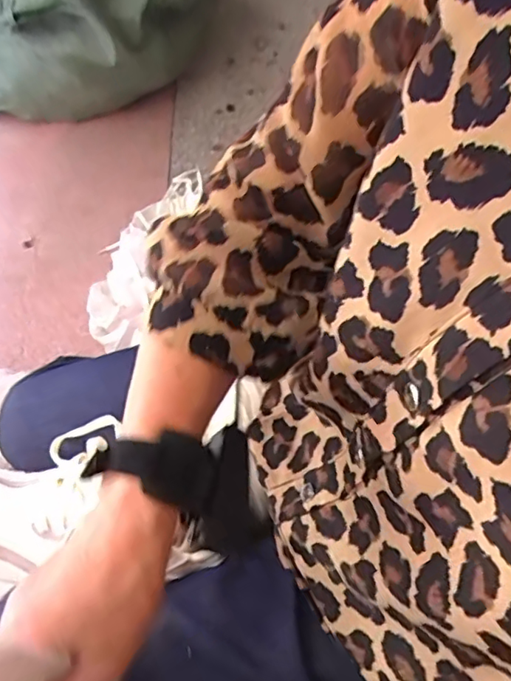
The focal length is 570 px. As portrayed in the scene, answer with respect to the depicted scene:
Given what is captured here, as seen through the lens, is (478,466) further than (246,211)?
No

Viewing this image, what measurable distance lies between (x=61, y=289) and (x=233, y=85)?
2.492 feet

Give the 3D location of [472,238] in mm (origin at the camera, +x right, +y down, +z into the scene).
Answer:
(78, -37, 214)

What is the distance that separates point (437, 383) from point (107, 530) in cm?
16.9

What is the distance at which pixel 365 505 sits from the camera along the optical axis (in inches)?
12.62

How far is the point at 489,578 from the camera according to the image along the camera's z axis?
22.7 cm

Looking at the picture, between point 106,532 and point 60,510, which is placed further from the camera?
point 60,510

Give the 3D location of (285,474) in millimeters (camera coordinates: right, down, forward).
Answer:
(19, 90, 390)

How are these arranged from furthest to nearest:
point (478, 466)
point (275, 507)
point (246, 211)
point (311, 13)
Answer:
point (311, 13) → point (275, 507) → point (246, 211) → point (478, 466)

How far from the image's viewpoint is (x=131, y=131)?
1.354 m

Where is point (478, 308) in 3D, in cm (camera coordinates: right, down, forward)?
(7.9, -1.2, 21.2)

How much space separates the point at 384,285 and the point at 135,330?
0.680m

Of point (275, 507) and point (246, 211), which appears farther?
point (275, 507)

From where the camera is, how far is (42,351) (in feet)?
3.363

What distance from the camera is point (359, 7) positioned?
0.836 ft

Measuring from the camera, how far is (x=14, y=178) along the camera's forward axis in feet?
4.059

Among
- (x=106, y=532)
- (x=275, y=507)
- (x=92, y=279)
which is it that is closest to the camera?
(x=106, y=532)

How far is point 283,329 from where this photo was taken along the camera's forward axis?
1.028 ft

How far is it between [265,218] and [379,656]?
0.250 metres

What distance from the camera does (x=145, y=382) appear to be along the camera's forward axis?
30.4cm

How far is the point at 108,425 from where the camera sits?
1.607 ft

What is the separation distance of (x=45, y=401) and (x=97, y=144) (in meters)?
0.973

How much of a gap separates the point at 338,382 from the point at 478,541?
0.092 metres
